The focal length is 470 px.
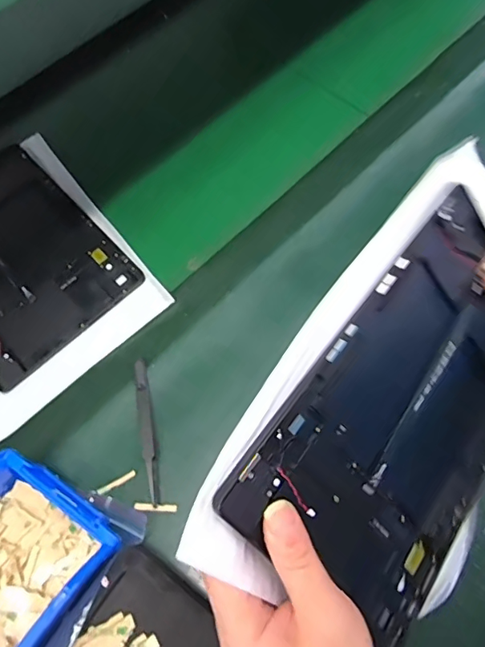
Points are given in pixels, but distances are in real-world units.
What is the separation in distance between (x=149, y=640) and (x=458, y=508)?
22.0 cm

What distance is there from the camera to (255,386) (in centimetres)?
39.7

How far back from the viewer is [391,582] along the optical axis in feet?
0.89

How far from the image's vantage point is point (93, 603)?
1.052ft

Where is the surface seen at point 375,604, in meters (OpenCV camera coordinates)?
(0.074, 0.154, 0.265)

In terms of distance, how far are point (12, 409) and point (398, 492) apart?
1.013 ft

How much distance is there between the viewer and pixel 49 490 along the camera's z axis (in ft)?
1.12

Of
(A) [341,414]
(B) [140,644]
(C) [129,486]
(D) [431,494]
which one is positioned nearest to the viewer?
(A) [341,414]

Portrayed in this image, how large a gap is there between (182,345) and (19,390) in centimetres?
14.4

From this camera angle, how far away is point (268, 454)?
222 millimetres

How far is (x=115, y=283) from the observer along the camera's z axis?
44.3 centimetres

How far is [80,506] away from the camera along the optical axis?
34.7cm

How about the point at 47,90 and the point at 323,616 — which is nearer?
the point at 323,616

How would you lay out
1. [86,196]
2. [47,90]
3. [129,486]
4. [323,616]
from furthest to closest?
[47,90] → [86,196] → [129,486] → [323,616]

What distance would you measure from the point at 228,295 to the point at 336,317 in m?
0.15

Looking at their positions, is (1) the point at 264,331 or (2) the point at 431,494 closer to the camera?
(2) the point at 431,494

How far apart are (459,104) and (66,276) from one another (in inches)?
17.42

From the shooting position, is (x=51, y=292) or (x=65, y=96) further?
(x=65, y=96)

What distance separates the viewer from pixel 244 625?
21.3cm

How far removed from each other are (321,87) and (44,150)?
0.32 metres

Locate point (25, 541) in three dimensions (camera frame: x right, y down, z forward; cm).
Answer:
(-15.4, 15.4, 34.7)

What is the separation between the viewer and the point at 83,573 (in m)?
0.30

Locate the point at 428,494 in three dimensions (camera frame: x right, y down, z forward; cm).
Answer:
(11.2, 10.3, 28.6)
